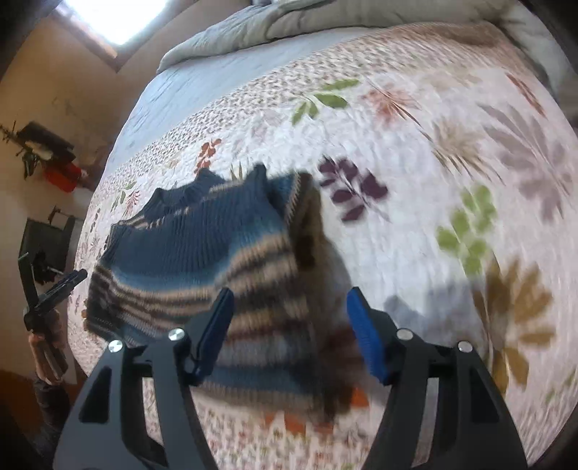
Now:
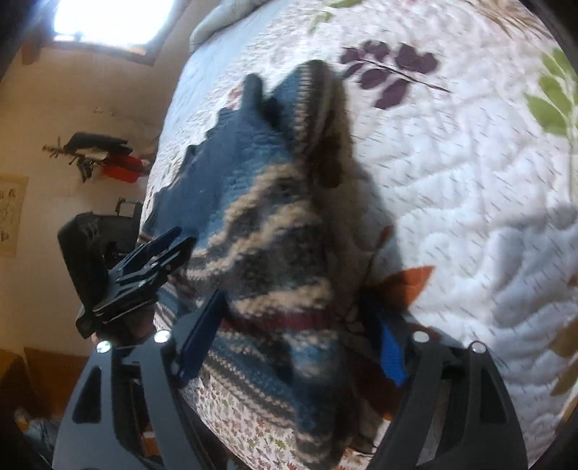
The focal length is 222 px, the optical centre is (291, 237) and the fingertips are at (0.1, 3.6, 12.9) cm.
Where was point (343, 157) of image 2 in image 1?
[314, 253]
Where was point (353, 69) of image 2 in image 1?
[329, 182]
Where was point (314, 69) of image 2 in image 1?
[305, 179]
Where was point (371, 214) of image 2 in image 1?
[332, 293]
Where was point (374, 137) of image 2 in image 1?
[337, 243]
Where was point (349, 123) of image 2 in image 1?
[321, 225]
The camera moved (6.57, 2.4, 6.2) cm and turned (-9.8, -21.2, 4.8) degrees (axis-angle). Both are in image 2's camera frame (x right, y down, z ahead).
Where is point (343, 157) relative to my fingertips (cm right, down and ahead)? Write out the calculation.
Same point in image 1: (314, 253)
Lens distortion: small
With the camera's turn undone = (314, 253) rotated by (9.8, 21.2, -4.8) degrees = (405, 208)
Parallax in x = 405 - 343 = 62 px
Pixels from centre = 405 - 291 = 114 px
Depth = (focal length * move right - pixels from centre * move ahead) / parallax = (222 * 6.57 - 114 * 6.2) / 62 = (1458.54 - 706.8) / 62 = 751.74 / 62 = 12.1 cm
Right of the camera ~ 3.0 cm
Down from the camera ~ -4.7 cm
Offset = (right, down, depth) - fingertips = (3.0, -4.7, 12.1) - (0.1, 3.6, 12.9) = (2.9, -8.3, -0.8) cm
Would the fingertips close on that exact spot? no
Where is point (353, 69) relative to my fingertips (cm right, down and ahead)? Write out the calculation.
Same point in image 1: (329, 182)
Lens distortion: too large to triangulate
Depth ~ 12.7 cm
Right of the camera ~ 4.7 cm
Down from the camera ~ -12.6 cm
Offset = (right, down, depth) - fingertips = (4.7, -12.6, 12.7) - (0.1, 3.6, 12.9) = (4.6, -16.2, -0.2) cm
Would the fingertips close on that exact spot? no
